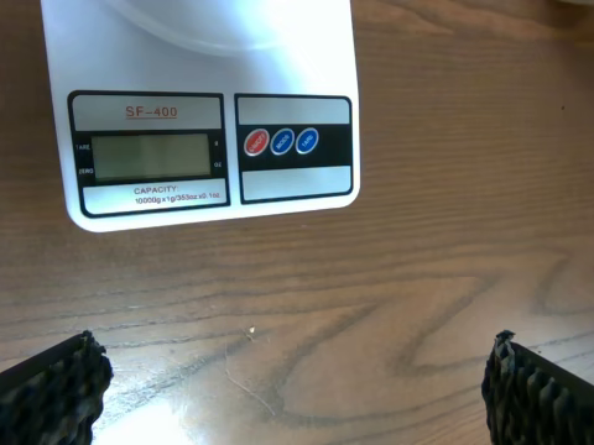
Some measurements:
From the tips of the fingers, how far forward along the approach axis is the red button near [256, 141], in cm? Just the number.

13.4

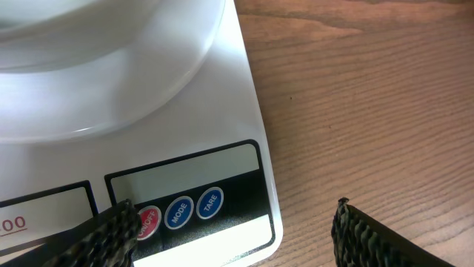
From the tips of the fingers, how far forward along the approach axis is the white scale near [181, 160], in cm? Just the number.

1.9

